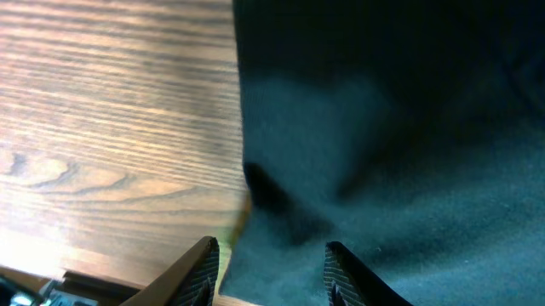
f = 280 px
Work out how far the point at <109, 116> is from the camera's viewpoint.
98 millimetres
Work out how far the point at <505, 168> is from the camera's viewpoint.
75 millimetres
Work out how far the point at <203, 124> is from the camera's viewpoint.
90 millimetres
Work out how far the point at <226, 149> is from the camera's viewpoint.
96 millimetres
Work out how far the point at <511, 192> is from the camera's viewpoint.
80 millimetres
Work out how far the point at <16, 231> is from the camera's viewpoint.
230 millimetres
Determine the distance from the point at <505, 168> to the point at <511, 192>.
10 millimetres
